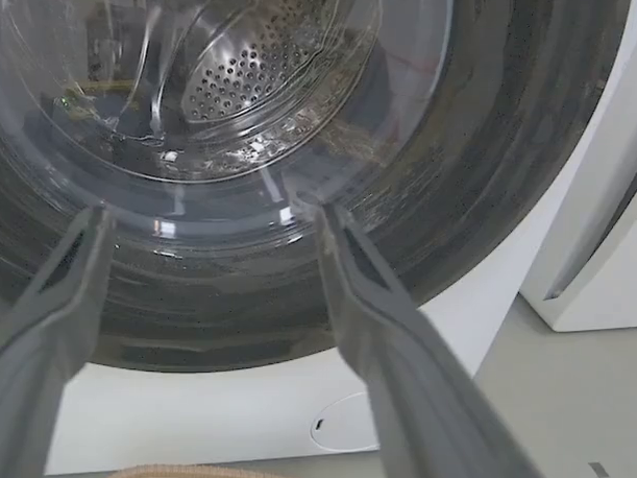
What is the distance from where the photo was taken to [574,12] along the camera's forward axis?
324 millimetres

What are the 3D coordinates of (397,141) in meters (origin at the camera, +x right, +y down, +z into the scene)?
(0.059, -0.075, 0.400)

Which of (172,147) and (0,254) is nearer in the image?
(0,254)

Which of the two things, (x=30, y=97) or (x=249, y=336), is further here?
(x=249, y=336)

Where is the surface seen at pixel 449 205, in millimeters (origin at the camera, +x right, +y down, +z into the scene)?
(95, -26, 398)

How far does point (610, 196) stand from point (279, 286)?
0.59 meters

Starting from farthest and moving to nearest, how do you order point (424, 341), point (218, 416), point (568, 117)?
point (218, 416), point (568, 117), point (424, 341)

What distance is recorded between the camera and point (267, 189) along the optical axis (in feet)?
1.37

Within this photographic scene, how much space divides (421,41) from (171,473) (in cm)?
39.7

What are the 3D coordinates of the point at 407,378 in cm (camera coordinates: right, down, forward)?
(1.1, 1.7, 6.8)

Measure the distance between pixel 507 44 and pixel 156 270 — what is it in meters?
0.29

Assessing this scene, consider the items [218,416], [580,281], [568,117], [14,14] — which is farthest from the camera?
[580,281]

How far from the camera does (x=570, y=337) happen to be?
3.023 ft

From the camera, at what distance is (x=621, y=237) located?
2.577 feet

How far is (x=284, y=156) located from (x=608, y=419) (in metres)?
0.65

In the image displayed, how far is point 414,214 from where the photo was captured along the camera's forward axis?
0.40 meters

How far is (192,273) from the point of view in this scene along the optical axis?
1.287 feet

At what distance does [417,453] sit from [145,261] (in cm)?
35.0

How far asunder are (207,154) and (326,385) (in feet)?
0.90

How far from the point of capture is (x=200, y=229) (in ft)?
1.32

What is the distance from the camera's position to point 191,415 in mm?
516

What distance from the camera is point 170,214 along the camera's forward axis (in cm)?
39.7

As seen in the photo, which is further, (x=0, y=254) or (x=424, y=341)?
(x=0, y=254)
